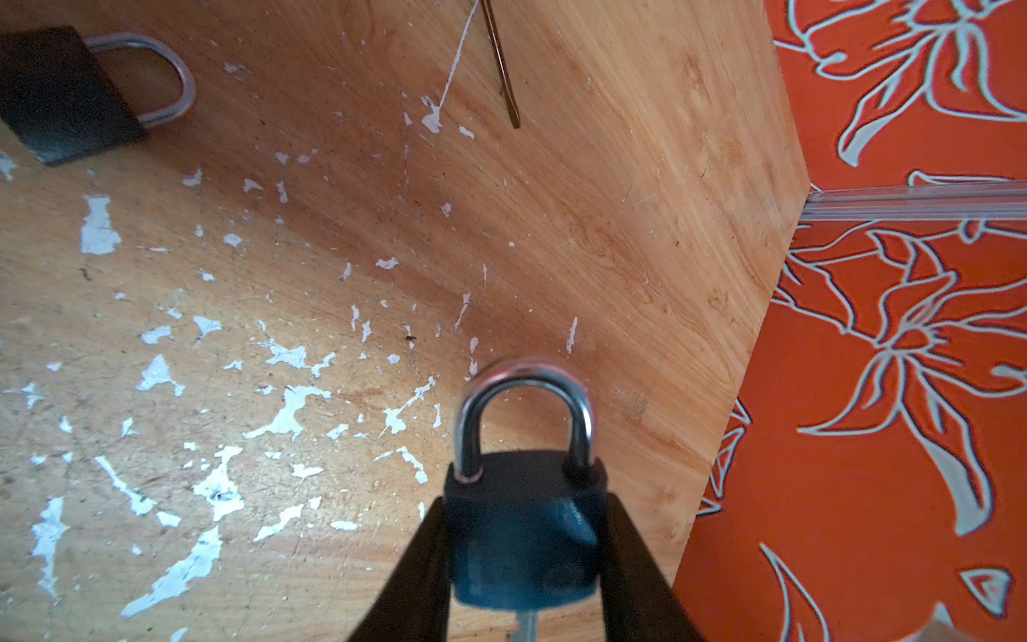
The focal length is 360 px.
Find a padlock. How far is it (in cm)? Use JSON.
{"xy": [526, 500], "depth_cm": 7.9}
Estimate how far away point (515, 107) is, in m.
0.22
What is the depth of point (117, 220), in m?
0.13
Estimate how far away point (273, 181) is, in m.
0.16
